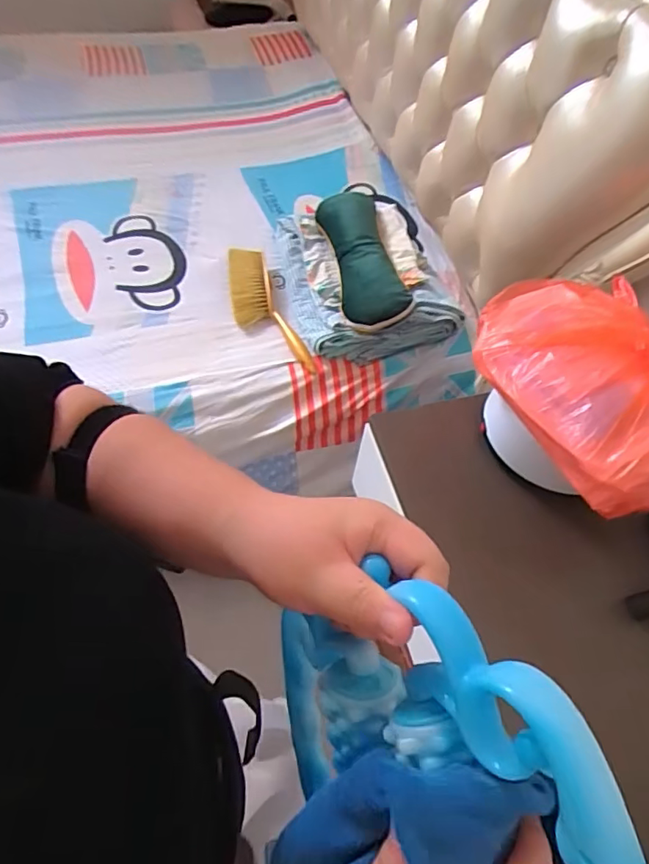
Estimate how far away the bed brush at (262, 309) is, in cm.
116.2
